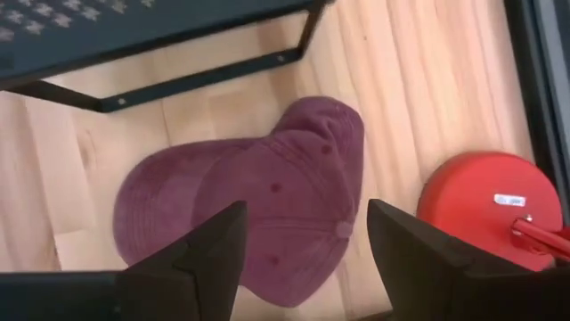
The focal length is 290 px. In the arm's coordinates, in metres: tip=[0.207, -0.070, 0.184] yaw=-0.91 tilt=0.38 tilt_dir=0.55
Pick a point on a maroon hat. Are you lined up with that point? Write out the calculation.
Maroon hat: at (289, 170)
Spot straight below the gripper: (287, 186)
Offset right in the image ≈ 0.003 m
Offset up in the image ≈ 0.013 m
Image right, in the arm's axes = (cos(yaw), sin(yaw)) = (cos(-0.91), sin(-0.91)) = (0.614, -0.790)
Image up, in the arm's axes = (-sin(yaw), cos(yaw)) = (0.790, 0.614)
Move = offset right * image right + offset up * image up = 0.003 * (0.614, -0.790) + 0.013 * (0.790, 0.614) = (0.012, 0.006) m
Goal = tip + move = (0.207, -0.070) + (0.012, 0.006) = (0.219, -0.064) m
Length of the move = sqrt(0.012^2 + 0.006^2) = 0.013 m
Lined up (within 0.02 m)? 0.013 < 0.02, so yes
